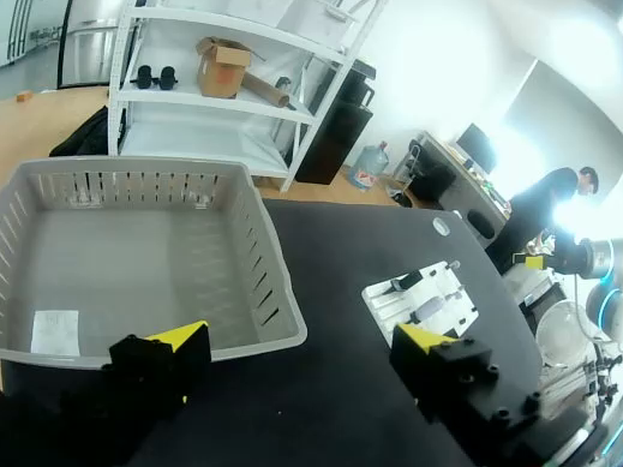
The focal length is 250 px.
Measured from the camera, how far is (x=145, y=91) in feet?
2.80

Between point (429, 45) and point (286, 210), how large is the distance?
7.457 ft

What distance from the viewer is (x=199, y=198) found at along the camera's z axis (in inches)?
13.21

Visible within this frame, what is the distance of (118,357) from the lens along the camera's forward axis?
0.06 metres

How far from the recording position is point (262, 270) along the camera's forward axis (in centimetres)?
26.0

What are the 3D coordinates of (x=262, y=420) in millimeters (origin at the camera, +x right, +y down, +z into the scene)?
(-45, 182, 192)

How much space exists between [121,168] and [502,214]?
233.4 centimetres

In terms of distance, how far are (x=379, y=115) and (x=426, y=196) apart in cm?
108.9

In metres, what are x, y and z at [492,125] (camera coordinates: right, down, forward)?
(2.151, -1.262, 2.208)

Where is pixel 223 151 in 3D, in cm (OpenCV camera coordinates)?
(-56.4, -53.1, 150.9)

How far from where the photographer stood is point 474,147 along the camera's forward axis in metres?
2.17

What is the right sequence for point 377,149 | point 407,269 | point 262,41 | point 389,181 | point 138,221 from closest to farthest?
point 138,221 → point 407,269 → point 262,41 → point 377,149 → point 389,181

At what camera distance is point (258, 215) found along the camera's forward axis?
0.27 meters

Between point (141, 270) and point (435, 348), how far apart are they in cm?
29.4

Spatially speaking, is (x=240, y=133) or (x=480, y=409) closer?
(x=480, y=409)

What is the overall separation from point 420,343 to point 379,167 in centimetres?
216.9

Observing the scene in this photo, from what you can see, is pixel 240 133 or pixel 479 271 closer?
pixel 479 271

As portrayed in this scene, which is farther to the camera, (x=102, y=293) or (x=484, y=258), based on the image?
(x=484, y=258)

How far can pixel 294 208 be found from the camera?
1.429 ft

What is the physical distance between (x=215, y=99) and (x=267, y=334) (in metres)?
1.18

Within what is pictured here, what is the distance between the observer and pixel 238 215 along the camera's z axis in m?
0.32

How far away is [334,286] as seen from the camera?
0.35 metres

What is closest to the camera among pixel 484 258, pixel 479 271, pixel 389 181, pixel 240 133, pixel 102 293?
pixel 102 293
